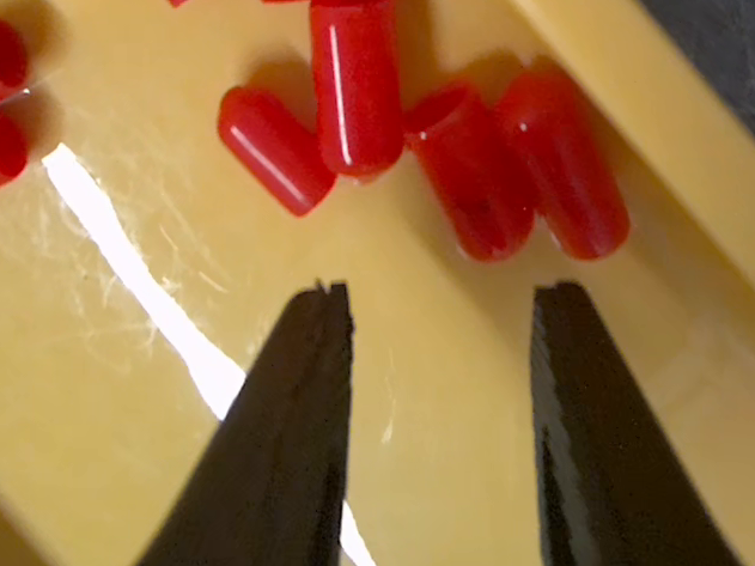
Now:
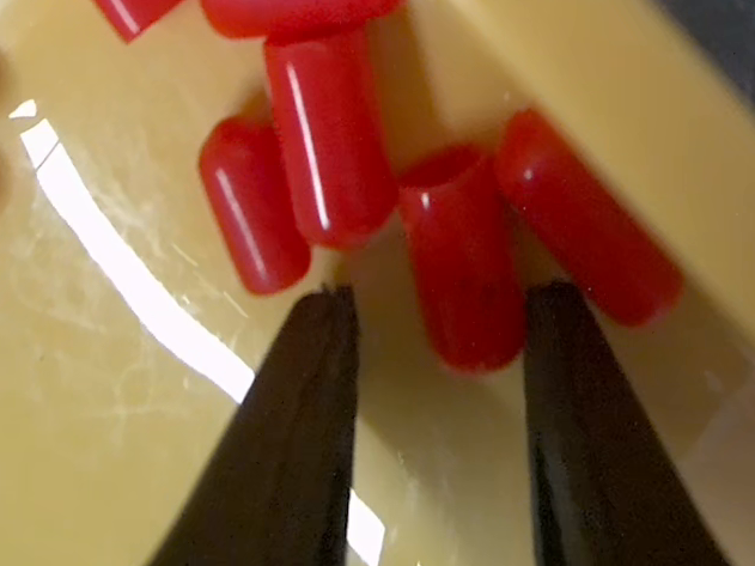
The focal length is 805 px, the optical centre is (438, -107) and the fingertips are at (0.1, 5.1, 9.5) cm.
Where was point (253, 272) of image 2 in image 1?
[282, 196]
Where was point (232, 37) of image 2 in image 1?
[271, 2]
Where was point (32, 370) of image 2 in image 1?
[76, 288]
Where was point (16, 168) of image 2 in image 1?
[69, 113]
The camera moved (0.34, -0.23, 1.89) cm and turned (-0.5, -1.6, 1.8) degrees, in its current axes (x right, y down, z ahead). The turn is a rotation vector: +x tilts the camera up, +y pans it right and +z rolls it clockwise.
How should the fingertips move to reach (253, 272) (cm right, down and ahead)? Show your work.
In image 1: (282, 196)
Lens distortion: small
Without the rotation = (282, 196) rotated by (0.5, 1.6, -1.8) degrees = (315, 191)
Parallax in y = 191 - 272 = -81 px
Pixels from centre = 191 - (-107) = 298 px
Depth = (focal length * move down - pixels from centre * move ahead) / parallax = (805 * (-0.23) - 298 * 1.89) / (-81) = (-185.15 - 563.22) / (-81) = -748.37 / (-81) = 9.2 cm
Right of the camera ≈ -2.1 cm
Down from the camera ≈ 4.1 cm
From the fingertips = (right, down, depth) - fingertips = (-2.1, 4.1, 9.2) - (0.1, 5.1, 9.5) = (-2.2, -1.0, -0.3) cm
Between the fingers? maybe
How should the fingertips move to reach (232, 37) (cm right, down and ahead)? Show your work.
In image 1: (271, 2)
Lens distortion: small
Without the rotation = (271, 2) rotated by (0.5, 1.6, -1.8) degrees = (298, -1)
Parallax in x = 298 - 232 = 66 px
Pixels from centre = 298 - 438 = -140 px
Depth = (focal length * move right - pixels from centre * move ahead) / parallax = (805 * 0.34 - (-140) * 1.89) / 66 = (273.7 - (-264.6)) / 66 = 538.3 / 66 = 8.2 cm
Right of the camera = (x - centre x) * depth / focal length = (232 - 438) * 8.2 / 805 = -2.1 cm
Down from the camera = (y - centre y) * depth / focal length = (37 - (-107)) * 8.2 / 805 = 1.5 cm
From the fingertips = (right, down, depth) - fingertips = (-2.1, 1.5, 8.2) - (0.1, 5.1, 9.5) = (-2.2, -3.6, -1.3) cm
Between the fingers? no
